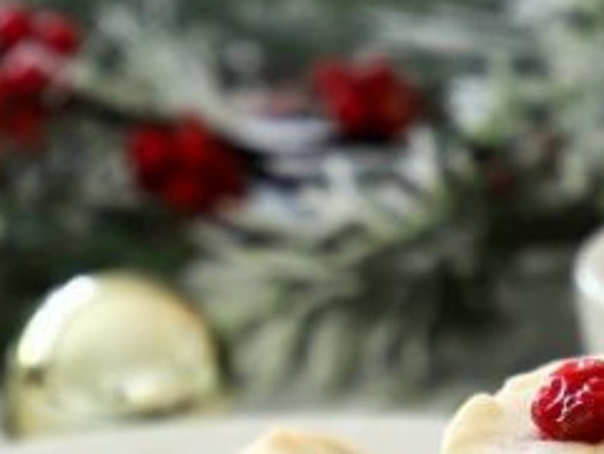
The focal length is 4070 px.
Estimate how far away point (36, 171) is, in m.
0.753
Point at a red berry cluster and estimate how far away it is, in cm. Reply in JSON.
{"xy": [6, 91], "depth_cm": 74.3}
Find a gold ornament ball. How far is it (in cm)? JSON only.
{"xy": [109, 357], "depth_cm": 66.3}
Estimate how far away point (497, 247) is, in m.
0.726
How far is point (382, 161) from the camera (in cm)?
73.2
